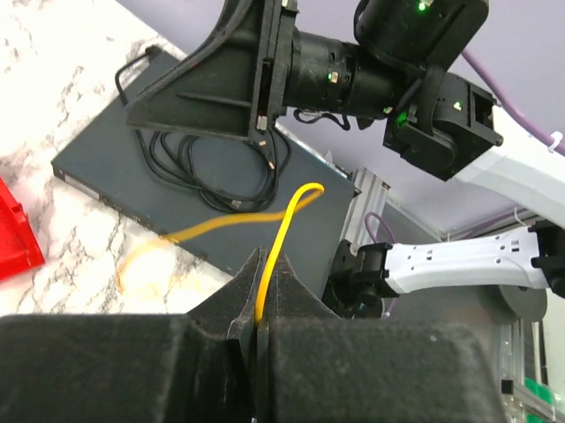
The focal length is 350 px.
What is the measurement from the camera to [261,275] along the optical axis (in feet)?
0.360

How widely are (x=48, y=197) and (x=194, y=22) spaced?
43.0 cm

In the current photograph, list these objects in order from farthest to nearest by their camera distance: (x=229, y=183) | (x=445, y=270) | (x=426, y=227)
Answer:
(x=426, y=227), (x=229, y=183), (x=445, y=270)

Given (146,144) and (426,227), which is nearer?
(146,144)

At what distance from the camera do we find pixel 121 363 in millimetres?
31

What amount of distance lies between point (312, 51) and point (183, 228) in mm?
336

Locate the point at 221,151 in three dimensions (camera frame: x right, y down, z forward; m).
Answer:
(-0.108, -0.109, 0.585)

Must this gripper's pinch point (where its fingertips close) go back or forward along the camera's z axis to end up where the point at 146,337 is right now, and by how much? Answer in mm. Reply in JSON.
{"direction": "back", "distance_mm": 116}

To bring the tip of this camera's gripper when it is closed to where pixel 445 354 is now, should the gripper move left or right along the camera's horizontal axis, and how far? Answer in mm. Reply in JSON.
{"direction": "right", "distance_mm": 22}

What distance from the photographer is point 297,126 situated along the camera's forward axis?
774 mm

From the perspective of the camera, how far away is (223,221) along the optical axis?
54.0 centimetres

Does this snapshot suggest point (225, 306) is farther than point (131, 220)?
No

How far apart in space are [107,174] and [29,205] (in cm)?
10.6

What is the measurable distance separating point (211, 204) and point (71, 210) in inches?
7.65

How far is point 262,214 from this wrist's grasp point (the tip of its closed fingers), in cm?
43.2

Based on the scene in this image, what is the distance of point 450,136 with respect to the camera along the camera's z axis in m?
0.271

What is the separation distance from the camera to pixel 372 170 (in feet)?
2.646

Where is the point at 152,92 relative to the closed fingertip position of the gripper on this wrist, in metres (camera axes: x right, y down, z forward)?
(-0.077, -0.096, 0.066)

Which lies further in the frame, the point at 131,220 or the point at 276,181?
the point at 276,181

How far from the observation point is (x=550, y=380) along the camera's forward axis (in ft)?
2.759

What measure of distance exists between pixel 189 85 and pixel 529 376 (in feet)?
3.232

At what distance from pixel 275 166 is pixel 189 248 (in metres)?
0.208

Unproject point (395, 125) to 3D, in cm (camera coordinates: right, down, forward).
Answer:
(9.0, -7.3, 28.0)

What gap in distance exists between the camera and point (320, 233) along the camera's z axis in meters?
0.626

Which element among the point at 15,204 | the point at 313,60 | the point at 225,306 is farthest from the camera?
the point at 15,204

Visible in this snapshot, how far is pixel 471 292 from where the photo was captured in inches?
32.69

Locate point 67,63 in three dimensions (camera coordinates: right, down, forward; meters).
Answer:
(-0.354, -0.248, 0.557)
